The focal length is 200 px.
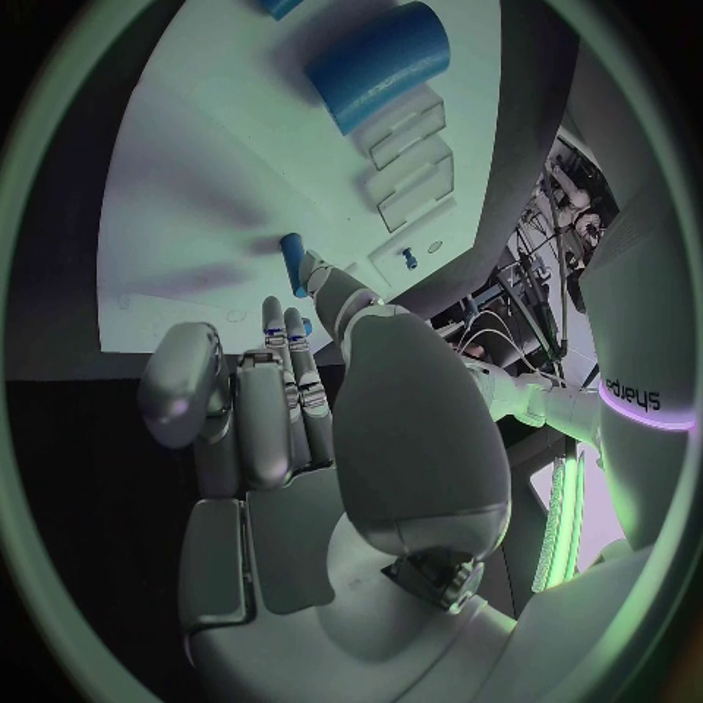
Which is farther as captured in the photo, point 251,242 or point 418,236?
point 418,236

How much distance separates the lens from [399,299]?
38.2cm

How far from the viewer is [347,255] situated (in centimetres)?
19.9

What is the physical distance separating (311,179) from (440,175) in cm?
9.7

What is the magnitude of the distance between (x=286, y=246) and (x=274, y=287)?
65 millimetres

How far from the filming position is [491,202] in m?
0.20

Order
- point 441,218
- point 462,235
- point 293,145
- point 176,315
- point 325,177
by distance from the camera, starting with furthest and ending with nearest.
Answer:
point 462,235
point 441,218
point 176,315
point 325,177
point 293,145

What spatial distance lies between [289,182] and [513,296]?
2.524 feet

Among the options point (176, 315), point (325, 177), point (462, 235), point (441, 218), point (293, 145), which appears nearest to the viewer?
point (293, 145)

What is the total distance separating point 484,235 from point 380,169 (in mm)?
290

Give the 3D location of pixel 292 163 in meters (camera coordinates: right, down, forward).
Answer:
(-0.033, -0.090, 0.096)

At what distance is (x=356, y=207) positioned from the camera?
0.485 feet

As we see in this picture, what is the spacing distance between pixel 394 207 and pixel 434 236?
0.11m

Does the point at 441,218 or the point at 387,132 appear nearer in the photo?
the point at 387,132

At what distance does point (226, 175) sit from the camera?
0.271 ft

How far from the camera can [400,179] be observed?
0.12 m

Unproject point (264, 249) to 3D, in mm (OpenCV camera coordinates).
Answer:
(-66, -64, 143)

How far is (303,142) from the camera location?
0.09 m

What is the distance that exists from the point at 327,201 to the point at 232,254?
0.08 metres

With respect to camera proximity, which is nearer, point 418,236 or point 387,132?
point 387,132

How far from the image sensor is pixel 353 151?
4.10 inches

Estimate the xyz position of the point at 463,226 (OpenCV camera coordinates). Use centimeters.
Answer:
(16.3, -13.9, 22.9)

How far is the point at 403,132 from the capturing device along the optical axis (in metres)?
0.09
